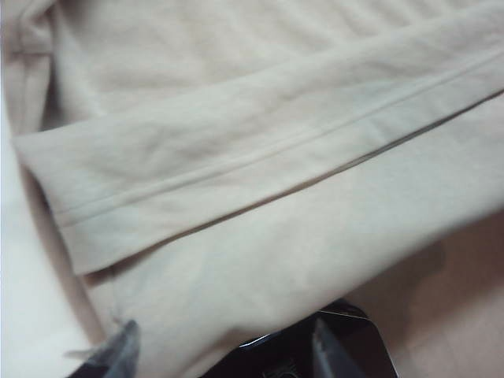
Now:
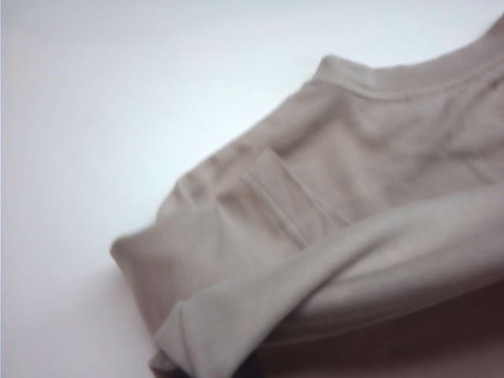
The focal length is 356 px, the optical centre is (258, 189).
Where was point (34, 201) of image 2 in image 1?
out of view
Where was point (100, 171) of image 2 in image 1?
out of view
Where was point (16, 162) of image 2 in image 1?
out of view
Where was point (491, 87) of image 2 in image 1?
out of view
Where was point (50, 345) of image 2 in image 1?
out of view
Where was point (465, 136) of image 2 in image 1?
out of view
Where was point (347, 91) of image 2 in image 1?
out of view
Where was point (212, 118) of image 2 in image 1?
out of view
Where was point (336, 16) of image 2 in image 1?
out of view
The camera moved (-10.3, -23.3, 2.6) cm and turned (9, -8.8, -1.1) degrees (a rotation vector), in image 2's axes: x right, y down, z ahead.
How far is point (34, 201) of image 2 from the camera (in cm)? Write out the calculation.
Match in image 1: out of view, so can't triangulate
Estimated depth ≈ 21.0 cm
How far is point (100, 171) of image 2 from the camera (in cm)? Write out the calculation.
Match in image 1: out of view, so can't triangulate
Estimated depth ≈ 22.0 cm
